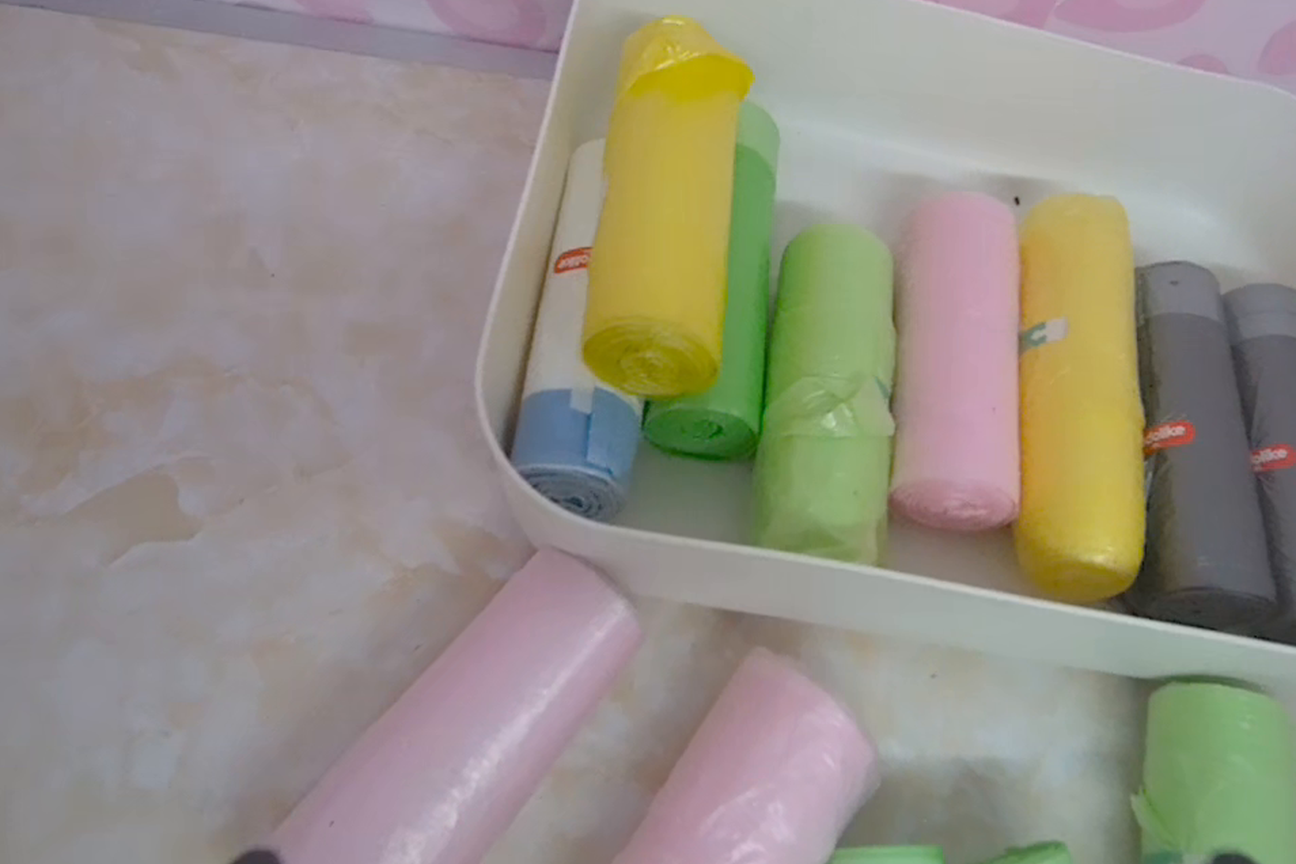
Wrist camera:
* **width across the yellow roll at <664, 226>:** 4.5 centimeters
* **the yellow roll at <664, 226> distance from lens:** 31.1 centimeters
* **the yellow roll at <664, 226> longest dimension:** 13.5 centimeters
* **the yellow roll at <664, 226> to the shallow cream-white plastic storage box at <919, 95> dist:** 18.3 centimeters
